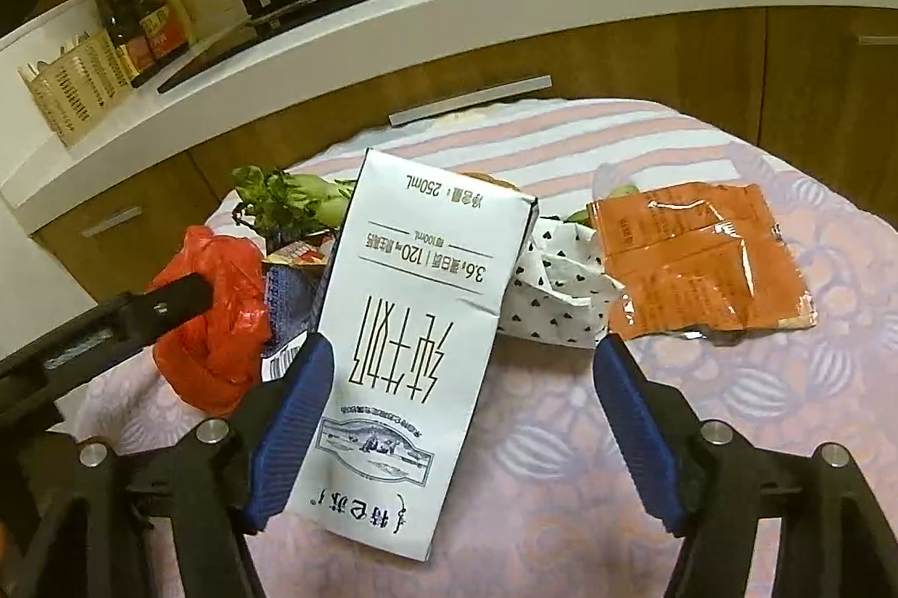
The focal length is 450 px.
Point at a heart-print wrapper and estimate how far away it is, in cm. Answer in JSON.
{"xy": [556, 290], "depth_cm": 17.0}
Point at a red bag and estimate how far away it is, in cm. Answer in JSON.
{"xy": [215, 327], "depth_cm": 17.3}
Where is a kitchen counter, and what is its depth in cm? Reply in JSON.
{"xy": [468, 1], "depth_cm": 30.9}
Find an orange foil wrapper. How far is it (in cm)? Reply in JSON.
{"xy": [700, 269], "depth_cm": 18.7}
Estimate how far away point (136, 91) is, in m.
0.602
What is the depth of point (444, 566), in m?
0.140
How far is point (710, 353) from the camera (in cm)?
17.2
